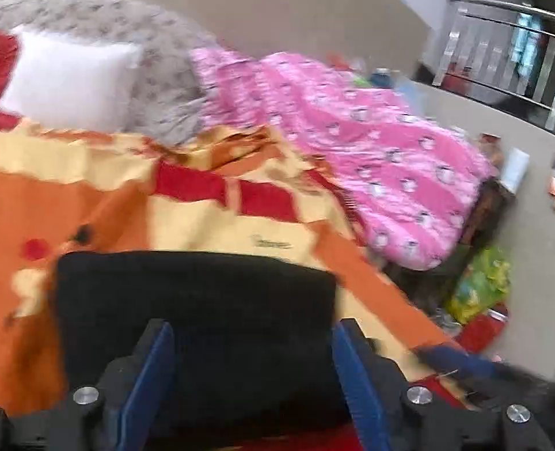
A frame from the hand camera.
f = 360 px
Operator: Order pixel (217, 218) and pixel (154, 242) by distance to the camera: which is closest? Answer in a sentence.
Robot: Pixel (154, 242) is in front.
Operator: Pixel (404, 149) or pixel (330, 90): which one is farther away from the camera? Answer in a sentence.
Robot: Pixel (330, 90) is the more distant one.
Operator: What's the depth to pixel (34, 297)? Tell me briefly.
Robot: Around 20.4 cm.
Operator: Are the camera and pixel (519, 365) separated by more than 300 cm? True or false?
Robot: false
